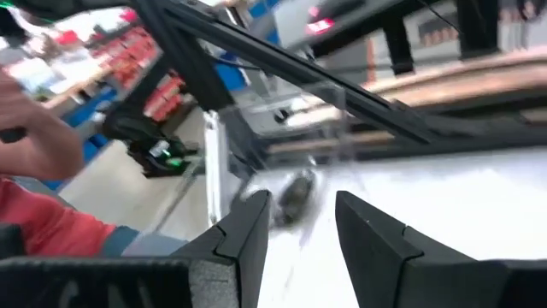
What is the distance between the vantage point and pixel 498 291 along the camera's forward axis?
1.45 inches

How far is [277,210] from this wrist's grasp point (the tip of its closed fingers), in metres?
0.213

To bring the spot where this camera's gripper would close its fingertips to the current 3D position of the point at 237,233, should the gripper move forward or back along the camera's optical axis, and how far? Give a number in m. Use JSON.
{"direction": "back", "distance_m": 0.040}

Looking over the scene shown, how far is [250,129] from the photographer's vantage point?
36.8cm

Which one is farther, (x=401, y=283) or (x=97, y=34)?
(x=97, y=34)

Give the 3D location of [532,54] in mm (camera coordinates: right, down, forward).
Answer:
(272, -108, 292)

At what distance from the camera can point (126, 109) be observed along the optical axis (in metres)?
0.476

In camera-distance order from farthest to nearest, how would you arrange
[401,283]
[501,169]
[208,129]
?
[208,129], [501,169], [401,283]

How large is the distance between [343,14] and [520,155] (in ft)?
1.403

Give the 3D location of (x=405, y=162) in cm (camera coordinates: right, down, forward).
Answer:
(13.2, 0.8, 28.1)

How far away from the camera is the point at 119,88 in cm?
285.2

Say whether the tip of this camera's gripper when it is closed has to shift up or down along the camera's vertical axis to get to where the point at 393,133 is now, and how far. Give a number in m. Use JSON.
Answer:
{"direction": "up", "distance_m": 0.041}

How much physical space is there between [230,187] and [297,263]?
5.57 inches

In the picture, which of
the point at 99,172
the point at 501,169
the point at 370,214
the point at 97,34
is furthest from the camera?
the point at 99,172

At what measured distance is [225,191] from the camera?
34.8 cm

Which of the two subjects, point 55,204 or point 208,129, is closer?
point 208,129

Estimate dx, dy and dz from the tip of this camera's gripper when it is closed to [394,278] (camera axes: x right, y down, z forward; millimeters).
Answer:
(17, 10, -46)

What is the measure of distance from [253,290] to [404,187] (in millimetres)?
224

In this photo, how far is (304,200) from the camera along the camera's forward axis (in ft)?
1.015

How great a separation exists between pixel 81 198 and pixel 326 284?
353.4cm

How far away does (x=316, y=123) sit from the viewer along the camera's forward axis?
0.389m

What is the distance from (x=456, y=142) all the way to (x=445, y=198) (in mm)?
56

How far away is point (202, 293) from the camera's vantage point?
0.039 meters

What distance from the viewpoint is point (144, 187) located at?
252.6 cm

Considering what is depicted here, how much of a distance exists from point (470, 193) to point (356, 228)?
19.7cm

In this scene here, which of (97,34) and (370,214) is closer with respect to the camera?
(370,214)

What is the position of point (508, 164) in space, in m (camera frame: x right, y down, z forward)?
(0.195, 0.008, 0.229)
